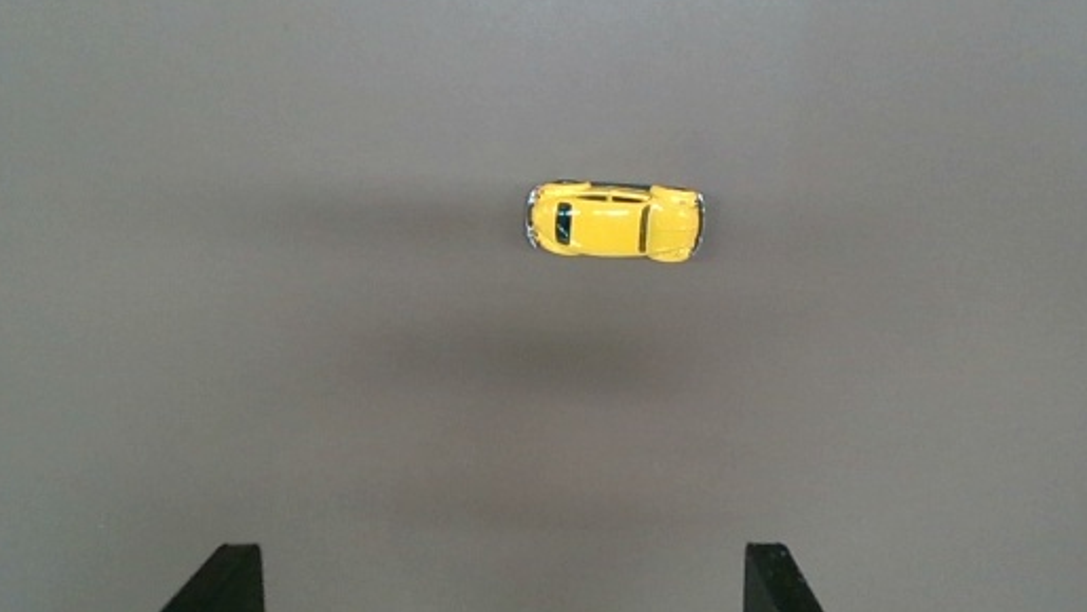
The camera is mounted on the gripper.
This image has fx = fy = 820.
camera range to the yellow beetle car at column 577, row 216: 19.6in.
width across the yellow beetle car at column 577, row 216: 1.7in.
